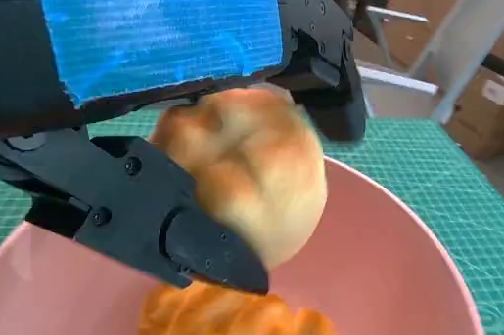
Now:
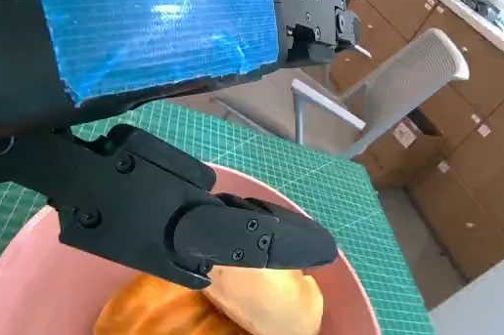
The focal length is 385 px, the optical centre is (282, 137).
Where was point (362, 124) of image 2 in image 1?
[434, 87]
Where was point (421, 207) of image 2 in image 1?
out of view
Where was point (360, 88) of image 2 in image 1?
[426, 57]
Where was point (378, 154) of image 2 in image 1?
[474, 123]
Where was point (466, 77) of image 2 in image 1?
out of view
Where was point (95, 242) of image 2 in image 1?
on the gripper
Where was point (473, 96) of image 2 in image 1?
out of view
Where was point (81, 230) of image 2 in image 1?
on the gripper
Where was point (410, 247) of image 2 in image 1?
out of view
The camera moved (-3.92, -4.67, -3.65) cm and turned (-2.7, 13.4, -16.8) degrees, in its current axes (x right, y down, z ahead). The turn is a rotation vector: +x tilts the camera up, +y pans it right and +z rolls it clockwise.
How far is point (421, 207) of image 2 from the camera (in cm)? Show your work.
Match in image 1: out of view, so can't triangulate
Estimated depth ≈ 193.0 cm
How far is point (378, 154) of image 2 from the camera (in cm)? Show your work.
Match in image 1: (474, 123)
Lens distortion: small
With the camera's turn undone = (474, 123) rotated by (2.7, -13.4, 16.8) degrees = (372, 146)
Shift in y = 146 - 154 = -8 px, too small to triangulate
Estimated depth ≈ 188.4 cm
